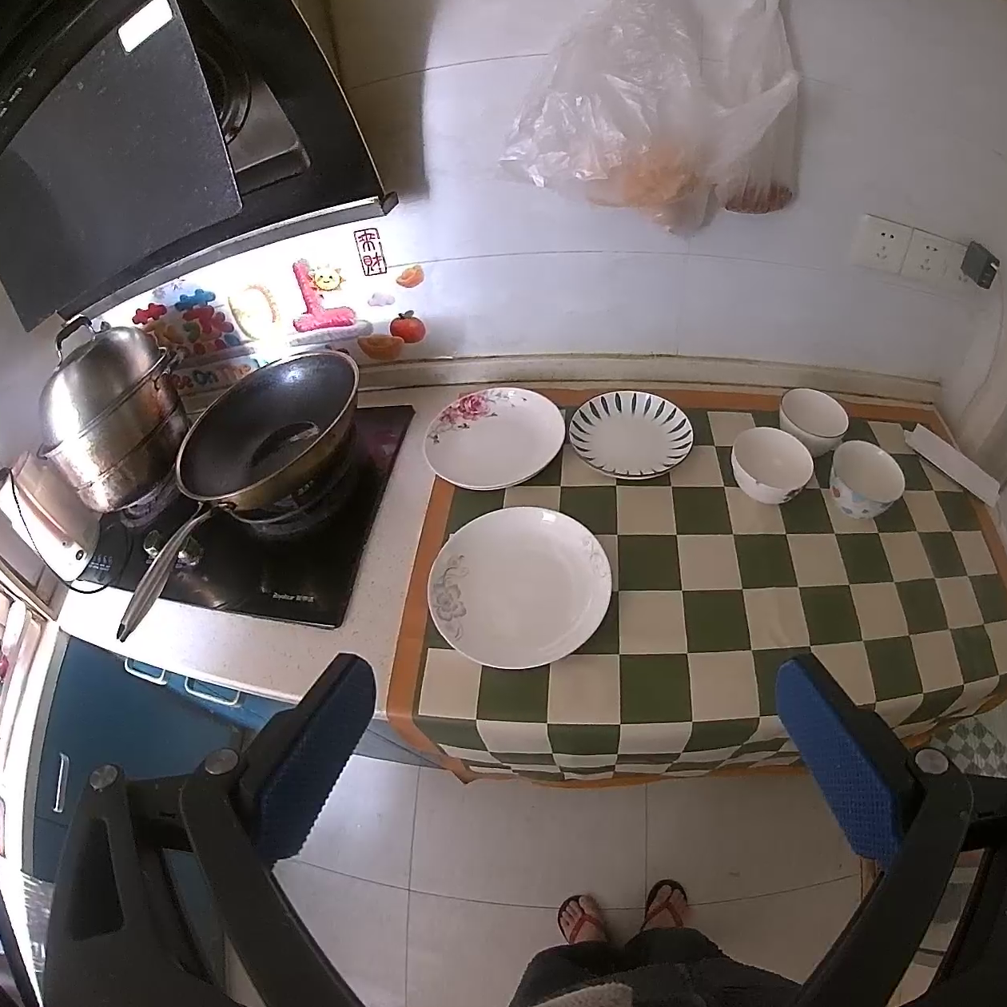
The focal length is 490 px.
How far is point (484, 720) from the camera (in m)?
0.48
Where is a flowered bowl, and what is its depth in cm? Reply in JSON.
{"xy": [773, 467], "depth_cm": 66.1}
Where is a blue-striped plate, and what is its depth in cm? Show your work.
Location: (632, 445)
Opposite edges: (568, 435), (694, 435)
Size in the image = 694 - 568 = 126 px
Real size ~ 18.6 cm
Distance from the camera = focal length * real size / size in the image = 490 * 18.6 / 126 = 72.3 cm
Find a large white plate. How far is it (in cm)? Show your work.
Location: (519, 586)
Opposite edges: (427, 587), (612, 587)
Size in the image = 612 - 427 = 185 px
Real size ~ 21.6 cm
Distance from the camera = focal length * real size / size in the image = 490 * 21.6 / 185 = 57.2 cm
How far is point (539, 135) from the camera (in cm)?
40.3
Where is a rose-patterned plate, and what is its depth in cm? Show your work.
Location: (494, 447)
Opposite edges: (425, 438), (564, 438)
Size in the image = 564 - 425 = 139 px
Real size ~ 21.6 cm
Distance from the camera = focal length * real size / size in the image = 490 * 21.6 / 139 = 76.1 cm
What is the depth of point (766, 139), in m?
0.42
